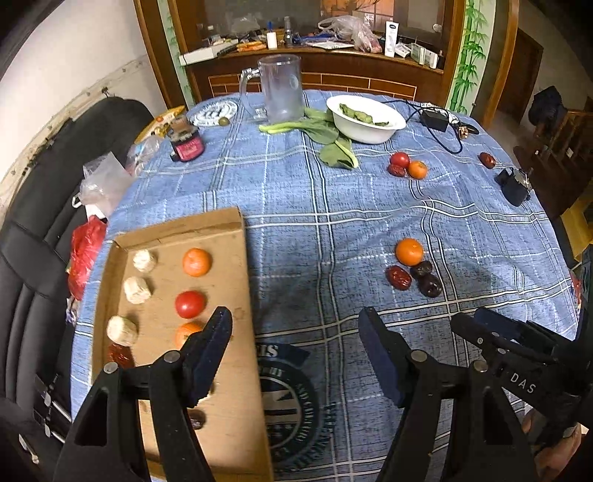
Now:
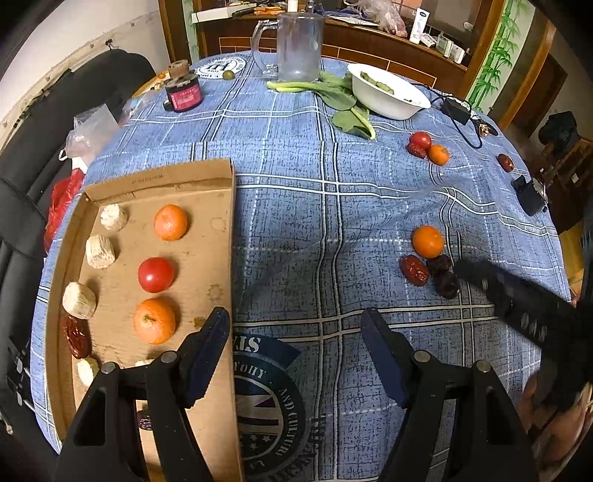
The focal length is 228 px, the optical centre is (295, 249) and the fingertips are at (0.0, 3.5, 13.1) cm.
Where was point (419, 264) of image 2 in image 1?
[402, 271]
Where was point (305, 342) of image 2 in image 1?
[313, 344]
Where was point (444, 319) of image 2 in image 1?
[431, 315]
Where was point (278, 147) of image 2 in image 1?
[276, 189]
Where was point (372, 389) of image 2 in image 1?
[372, 378]
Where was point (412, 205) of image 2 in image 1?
[392, 223]
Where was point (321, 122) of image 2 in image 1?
[310, 161]
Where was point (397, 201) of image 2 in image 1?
[379, 222]
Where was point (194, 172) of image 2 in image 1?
[210, 220]
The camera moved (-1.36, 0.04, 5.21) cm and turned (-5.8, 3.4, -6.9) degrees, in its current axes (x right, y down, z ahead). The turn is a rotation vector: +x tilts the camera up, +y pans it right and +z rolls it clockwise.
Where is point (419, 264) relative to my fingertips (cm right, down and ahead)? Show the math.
Same point in image 1: (402, 271)
Lens distortion: too large to triangulate
Estimated depth ≈ 18.8 cm
Right of the camera ≈ 11.5 cm
Down from the camera ≈ 1.3 cm
From the fingertips = (right, down, depth) - fingertips = (11.5, 1.3, 18.8) - (0.0, 3.5, 13.1) = (11.5, -2.2, 5.7) cm
Between the fingers? no
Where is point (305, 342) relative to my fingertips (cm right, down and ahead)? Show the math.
Same point in image 1: (313, 344)
Lens distortion: too large to triangulate
Estimated depth ≈ 16.9 cm
Right of the camera ≈ 0.8 cm
Down from the camera ≈ 7.3 cm
From the fingertips = (right, down, depth) - fingertips = (0.8, 7.3, 16.9) - (0.0, 3.5, 13.1) = (0.8, 3.8, 3.8) cm
Between the fingers? no
